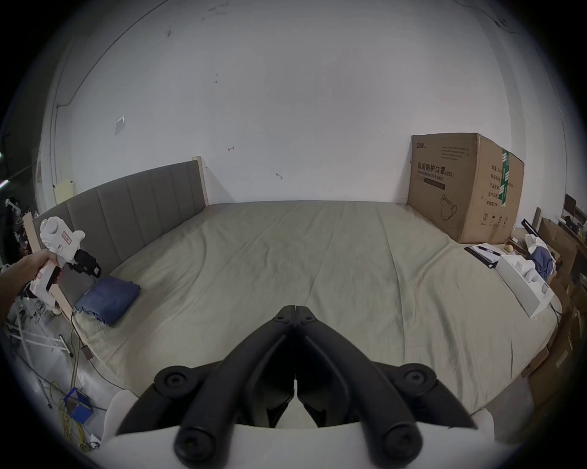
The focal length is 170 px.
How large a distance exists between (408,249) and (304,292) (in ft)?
1.383

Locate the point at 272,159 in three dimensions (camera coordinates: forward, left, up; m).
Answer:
(1.083, 0.140, 0.501)

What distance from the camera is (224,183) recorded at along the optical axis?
1.183 metres

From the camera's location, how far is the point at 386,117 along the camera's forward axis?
2.836ft

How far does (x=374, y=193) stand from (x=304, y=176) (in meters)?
0.495

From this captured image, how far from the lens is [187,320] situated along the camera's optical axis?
0.316 meters

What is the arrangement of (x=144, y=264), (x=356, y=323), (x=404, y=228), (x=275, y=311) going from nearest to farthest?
(x=356, y=323), (x=275, y=311), (x=144, y=264), (x=404, y=228)

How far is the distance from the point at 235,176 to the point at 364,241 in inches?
38.44

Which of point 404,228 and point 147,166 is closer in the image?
point 404,228

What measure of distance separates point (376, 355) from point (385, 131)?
1209 millimetres

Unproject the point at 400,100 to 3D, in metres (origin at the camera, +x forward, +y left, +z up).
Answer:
(0.782, -0.720, 0.901)

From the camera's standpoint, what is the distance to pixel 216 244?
25.09 inches

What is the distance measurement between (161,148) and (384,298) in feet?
5.744

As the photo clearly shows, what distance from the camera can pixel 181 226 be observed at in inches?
33.37

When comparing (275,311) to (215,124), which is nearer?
(275,311)

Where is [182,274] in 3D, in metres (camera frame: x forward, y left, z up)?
(0.468, 0.346, -0.123)

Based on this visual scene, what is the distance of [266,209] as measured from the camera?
998 millimetres

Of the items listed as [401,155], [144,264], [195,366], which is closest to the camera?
[195,366]

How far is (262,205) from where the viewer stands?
1.086 metres

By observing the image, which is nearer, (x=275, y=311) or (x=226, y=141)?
(x=275, y=311)

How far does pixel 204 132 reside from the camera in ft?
3.351

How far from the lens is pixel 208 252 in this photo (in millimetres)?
579

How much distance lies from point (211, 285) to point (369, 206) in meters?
0.955
